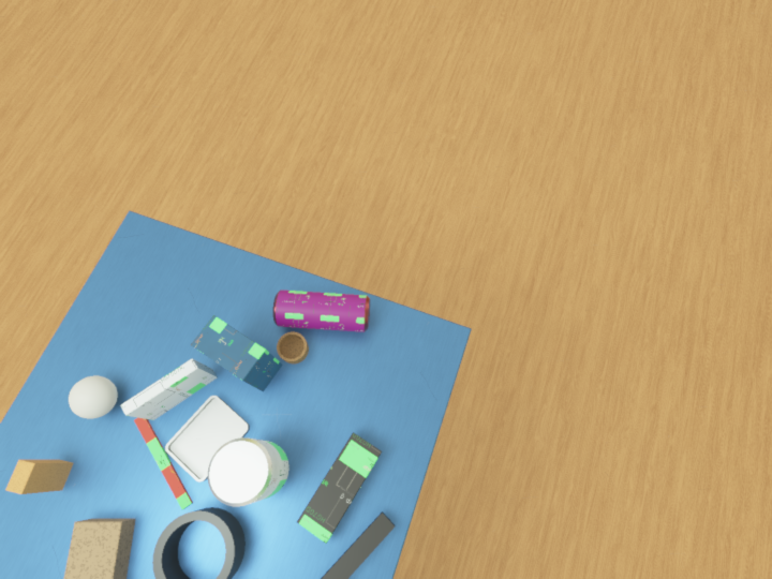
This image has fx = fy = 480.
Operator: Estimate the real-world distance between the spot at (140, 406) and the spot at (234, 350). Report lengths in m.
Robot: 0.141 meters
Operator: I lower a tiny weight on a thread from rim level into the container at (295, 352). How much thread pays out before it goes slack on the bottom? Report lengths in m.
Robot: 0.017 meters
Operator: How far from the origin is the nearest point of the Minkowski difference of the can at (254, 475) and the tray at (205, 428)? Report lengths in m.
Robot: 0.012 meters
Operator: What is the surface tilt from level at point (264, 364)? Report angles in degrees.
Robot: 90°
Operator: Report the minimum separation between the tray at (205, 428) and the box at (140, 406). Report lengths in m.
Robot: 0.021 meters
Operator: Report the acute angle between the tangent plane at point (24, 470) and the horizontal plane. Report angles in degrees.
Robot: 1°
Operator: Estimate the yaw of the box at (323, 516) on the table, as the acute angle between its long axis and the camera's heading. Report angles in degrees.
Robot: 32°
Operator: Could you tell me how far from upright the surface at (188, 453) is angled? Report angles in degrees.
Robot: 90°
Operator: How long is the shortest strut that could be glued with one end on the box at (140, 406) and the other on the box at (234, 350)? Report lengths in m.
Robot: 0.013 meters
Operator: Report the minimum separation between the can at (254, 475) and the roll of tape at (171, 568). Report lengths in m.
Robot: 0.028 meters
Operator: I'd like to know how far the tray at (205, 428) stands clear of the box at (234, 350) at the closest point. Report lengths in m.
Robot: 0.039 meters
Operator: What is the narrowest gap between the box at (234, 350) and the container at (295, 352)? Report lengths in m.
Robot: 0.006 meters
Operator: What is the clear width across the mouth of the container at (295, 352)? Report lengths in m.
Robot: 0.036 meters
